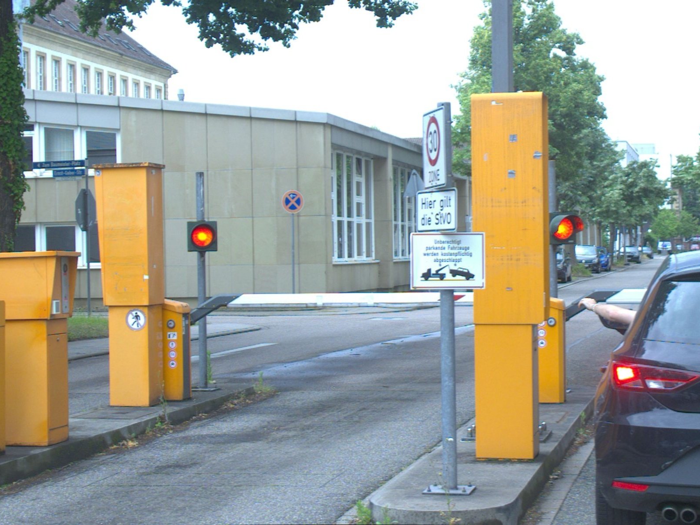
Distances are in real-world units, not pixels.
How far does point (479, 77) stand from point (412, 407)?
38.5 metres

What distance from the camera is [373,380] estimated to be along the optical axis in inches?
645

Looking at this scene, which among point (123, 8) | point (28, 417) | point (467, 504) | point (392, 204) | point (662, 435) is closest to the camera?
point (662, 435)

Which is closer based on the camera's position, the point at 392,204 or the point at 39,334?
the point at 39,334

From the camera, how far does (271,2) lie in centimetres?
2563

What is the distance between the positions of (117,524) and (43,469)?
1.75m

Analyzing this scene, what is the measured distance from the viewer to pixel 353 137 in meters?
40.4

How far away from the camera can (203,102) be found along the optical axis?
3961 centimetres

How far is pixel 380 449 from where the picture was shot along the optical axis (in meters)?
10.9

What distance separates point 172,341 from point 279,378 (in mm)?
3706

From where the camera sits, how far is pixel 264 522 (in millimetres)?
8059

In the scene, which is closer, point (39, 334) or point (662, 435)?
point (662, 435)

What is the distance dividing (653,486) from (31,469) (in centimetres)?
456

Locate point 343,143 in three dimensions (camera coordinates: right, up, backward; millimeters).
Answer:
(-165, 3115, -39375)

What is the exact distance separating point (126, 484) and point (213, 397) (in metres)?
4.16

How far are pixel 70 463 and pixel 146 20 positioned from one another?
761 inches

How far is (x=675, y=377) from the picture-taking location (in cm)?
661

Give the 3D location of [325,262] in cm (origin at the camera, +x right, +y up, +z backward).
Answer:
(-64, 0, -3900)

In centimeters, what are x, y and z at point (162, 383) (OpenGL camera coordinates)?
(-160, -103, -1280)

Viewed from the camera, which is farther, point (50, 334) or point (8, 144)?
point (8, 144)

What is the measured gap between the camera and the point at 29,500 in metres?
9.00

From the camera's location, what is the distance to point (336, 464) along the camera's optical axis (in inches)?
397

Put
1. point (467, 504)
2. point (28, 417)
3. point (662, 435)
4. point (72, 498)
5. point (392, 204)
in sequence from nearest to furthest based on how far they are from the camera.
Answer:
point (662, 435) → point (467, 504) → point (72, 498) → point (28, 417) → point (392, 204)
